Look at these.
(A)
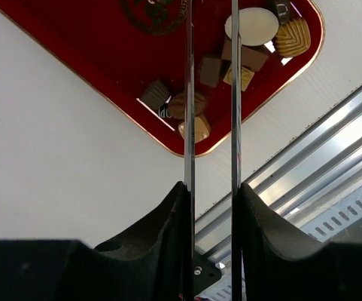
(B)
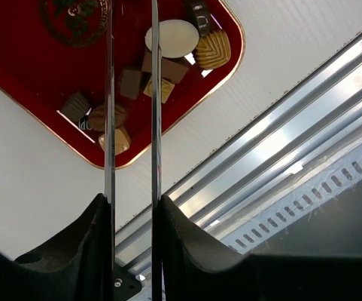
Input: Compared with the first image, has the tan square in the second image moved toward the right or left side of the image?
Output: left
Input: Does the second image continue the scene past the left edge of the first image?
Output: no
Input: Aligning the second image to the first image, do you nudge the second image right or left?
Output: right
